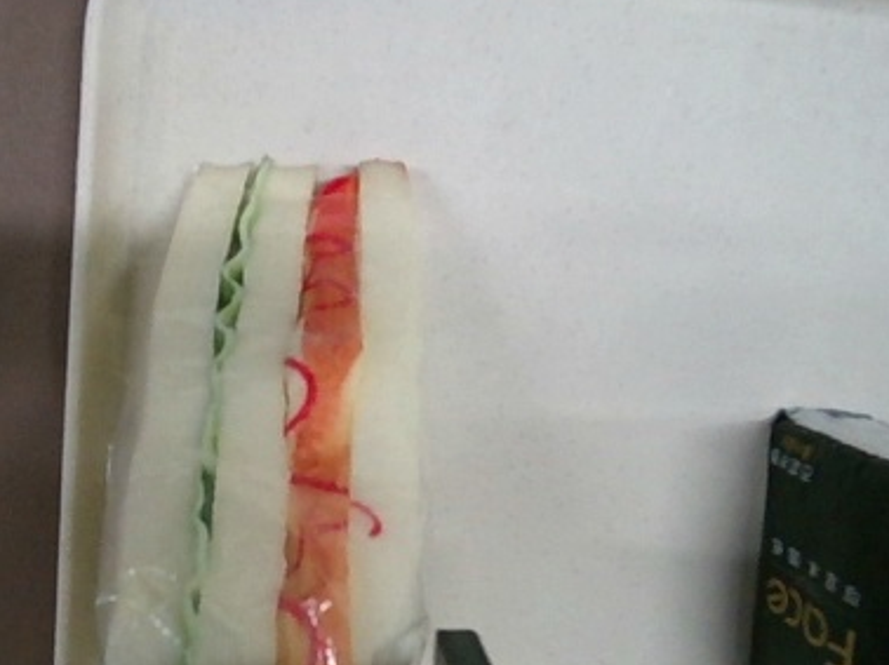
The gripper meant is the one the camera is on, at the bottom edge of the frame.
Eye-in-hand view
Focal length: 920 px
Query: Looking down the gripper's axis, how far ahead of the tips is the tray at pixel (x=739, y=179), in cm?
Result: 7.2 centimetres.
Query: What would it take, sideways and vertically, for the arm to point at the tray at pixel (x=739, y=179), in cm?
Result: Right by 11.0 centimetres / up by 8.5 centimetres.
